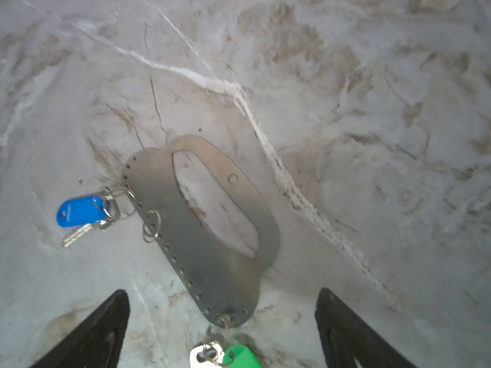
Right or left: which way to slide the gripper toward the green-tagged key seen at x=240, y=355? Tell me briefly. Answer: Right.
What is the vertical displacement of the green-tagged key seen at x=240, y=355 from the gripper axis in the tool frame (centimetres)? Answer in a sentence. Answer: That's 6.3cm down, gripper frame.
Determine the axial distance between the fingertips and the green-tagged key seen at x=240, y=355. (Unit: centimetres) Tell me briefly. Answer: About 0.9cm along the axis.
